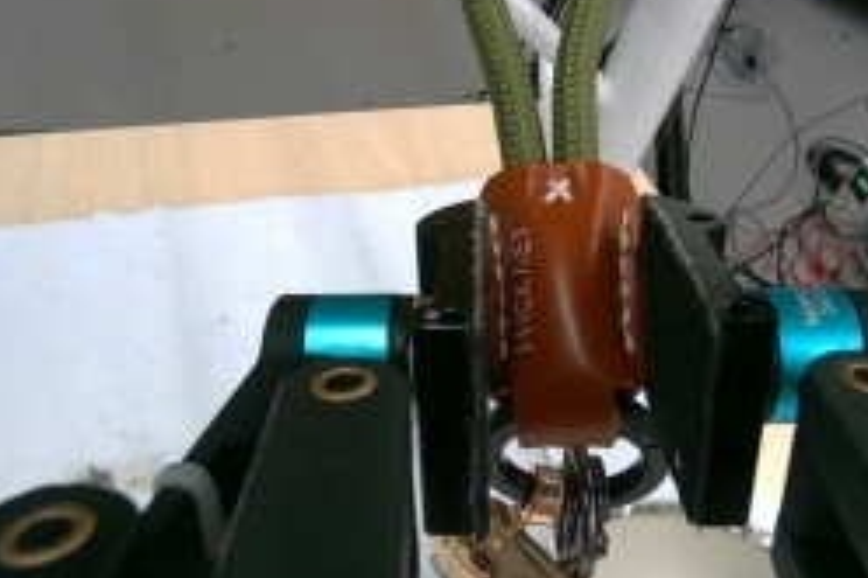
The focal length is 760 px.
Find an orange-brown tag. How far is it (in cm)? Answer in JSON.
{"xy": [561, 204], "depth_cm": 10.9}
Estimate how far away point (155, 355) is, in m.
0.333
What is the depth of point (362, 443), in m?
0.066
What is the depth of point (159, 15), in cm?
154.6
